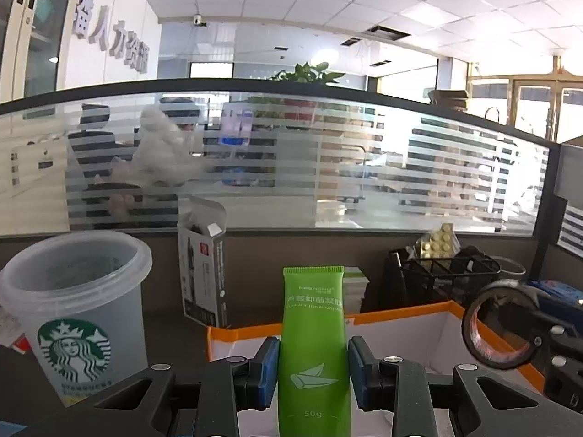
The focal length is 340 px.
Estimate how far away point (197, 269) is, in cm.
44.5
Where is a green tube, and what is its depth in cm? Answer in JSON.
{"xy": [315, 407], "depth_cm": 11.7}
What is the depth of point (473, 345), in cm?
20.0
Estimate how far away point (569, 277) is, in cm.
58.7
